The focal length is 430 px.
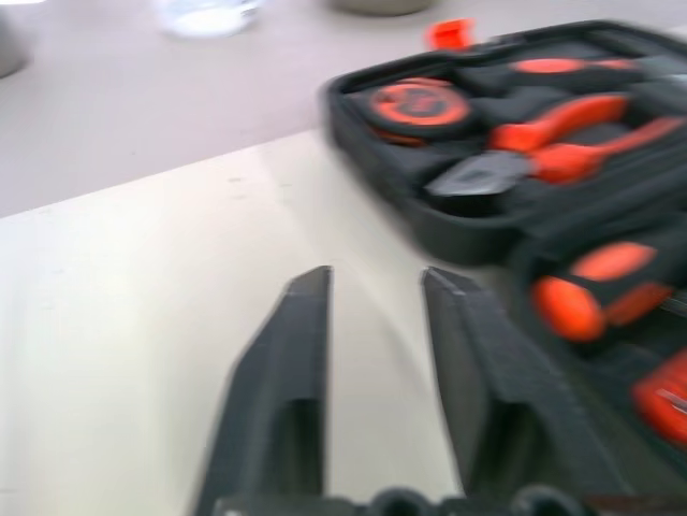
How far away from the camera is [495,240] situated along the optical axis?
0.17 metres

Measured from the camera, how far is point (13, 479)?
12.3cm

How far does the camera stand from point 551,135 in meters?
0.20

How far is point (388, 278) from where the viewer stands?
172 mm

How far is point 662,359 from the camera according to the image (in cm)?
13.0

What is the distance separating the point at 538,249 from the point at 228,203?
0.462 feet

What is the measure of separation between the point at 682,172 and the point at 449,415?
17.8 centimetres

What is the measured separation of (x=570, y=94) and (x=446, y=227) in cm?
13.7

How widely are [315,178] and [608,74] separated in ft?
0.63

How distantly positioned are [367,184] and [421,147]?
3.2cm

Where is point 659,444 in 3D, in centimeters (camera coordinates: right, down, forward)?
(8.3, 4.9, 11.0)

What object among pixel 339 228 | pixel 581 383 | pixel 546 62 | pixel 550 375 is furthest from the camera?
pixel 546 62

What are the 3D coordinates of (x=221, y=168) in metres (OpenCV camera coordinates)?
(-0.066, -0.049, 0.228)

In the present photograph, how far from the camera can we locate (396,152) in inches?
7.77

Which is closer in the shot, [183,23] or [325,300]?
[325,300]

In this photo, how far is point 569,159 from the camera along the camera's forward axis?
0.608ft

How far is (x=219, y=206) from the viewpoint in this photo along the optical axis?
206 mm

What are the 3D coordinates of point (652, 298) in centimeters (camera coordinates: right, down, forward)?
(10.7, 1.3, 14.4)

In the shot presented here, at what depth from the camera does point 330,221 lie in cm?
19.7

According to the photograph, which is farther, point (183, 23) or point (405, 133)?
point (183, 23)

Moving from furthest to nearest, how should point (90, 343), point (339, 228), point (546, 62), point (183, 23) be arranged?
1. point (183, 23)
2. point (546, 62)
3. point (339, 228)
4. point (90, 343)

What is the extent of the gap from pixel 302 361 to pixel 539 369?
35 millimetres

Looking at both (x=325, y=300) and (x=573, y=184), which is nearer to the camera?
(x=325, y=300)
